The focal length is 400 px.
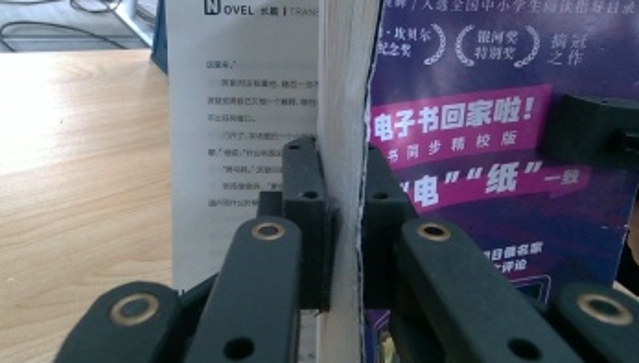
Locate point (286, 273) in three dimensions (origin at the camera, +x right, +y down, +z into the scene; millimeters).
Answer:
(-5, 15, 65)

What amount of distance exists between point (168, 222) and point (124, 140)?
0.095m

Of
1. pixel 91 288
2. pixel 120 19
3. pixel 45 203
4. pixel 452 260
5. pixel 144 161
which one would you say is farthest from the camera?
pixel 120 19

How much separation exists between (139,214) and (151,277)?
0.053 metres

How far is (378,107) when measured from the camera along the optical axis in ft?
0.465

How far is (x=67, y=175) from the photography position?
27.4 cm

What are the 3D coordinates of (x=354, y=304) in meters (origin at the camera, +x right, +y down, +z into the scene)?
(0.007, 0.024, 0.080)

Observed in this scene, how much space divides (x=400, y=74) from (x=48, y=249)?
22.2 cm

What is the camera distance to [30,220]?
239 millimetres

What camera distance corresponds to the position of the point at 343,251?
0.275 feet

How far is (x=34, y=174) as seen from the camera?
265mm

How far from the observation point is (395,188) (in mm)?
87

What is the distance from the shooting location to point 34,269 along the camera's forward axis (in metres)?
0.217

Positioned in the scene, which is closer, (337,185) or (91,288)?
(337,185)

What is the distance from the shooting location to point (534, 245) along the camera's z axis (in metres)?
0.170

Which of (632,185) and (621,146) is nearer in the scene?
(621,146)

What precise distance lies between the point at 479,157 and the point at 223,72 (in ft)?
0.333

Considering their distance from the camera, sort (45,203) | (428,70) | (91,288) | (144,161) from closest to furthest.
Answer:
(428,70) < (91,288) < (45,203) < (144,161)

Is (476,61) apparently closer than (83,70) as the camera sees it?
Yes

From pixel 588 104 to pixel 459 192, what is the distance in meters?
0.054

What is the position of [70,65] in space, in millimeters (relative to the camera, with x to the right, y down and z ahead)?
(-242, -113, 375)

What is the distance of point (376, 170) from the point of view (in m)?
0.094

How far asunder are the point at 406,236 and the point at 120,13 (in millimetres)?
2135
